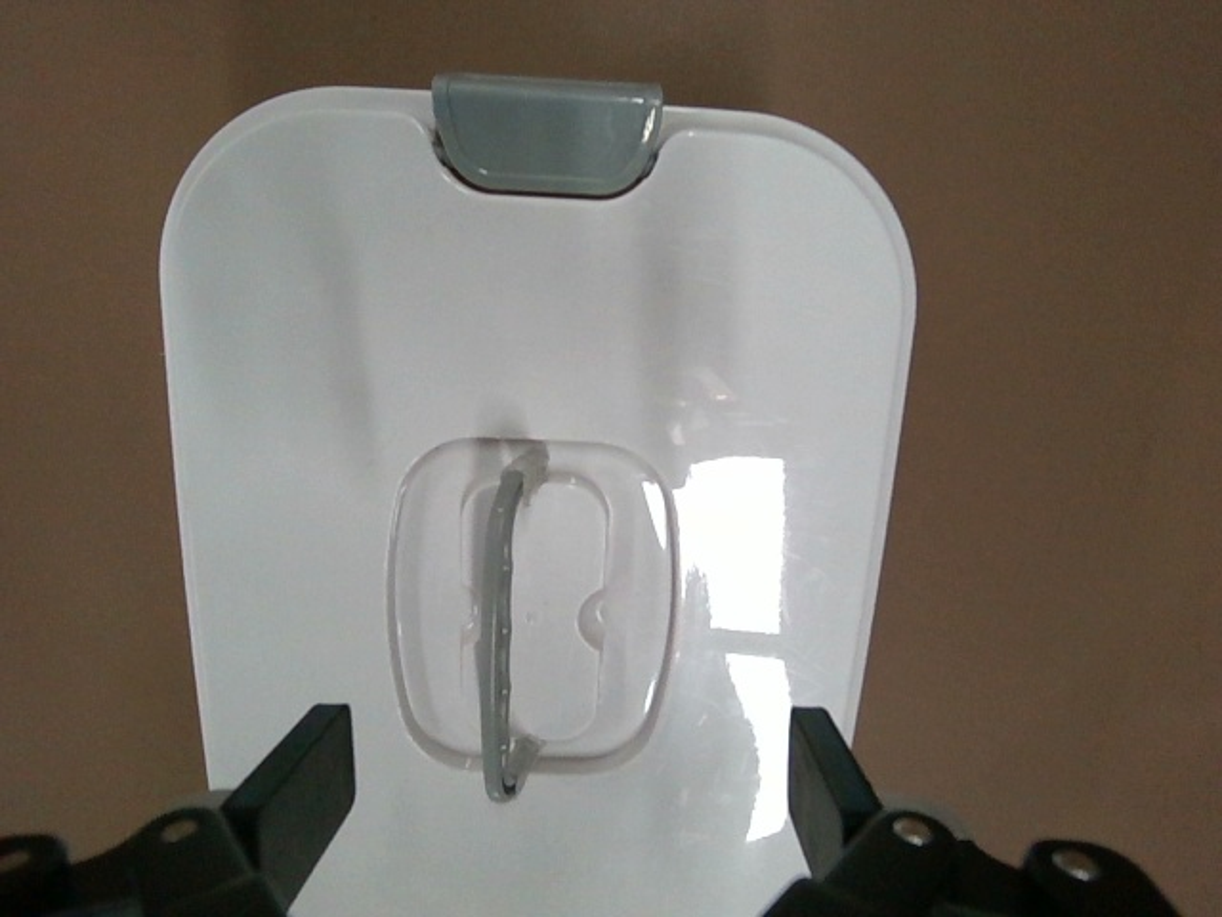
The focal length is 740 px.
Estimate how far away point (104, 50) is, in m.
0.336
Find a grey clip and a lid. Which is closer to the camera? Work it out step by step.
Grey clip: pixel (575, 138), depth ≈ 20.8 cm
Lid: pixel (592, 428), depth ≈ 23.7 cm
Comparison: 20.8 < 23.7
Closer to the camera: grey clip
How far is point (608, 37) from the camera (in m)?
0.341
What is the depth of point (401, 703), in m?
0.265
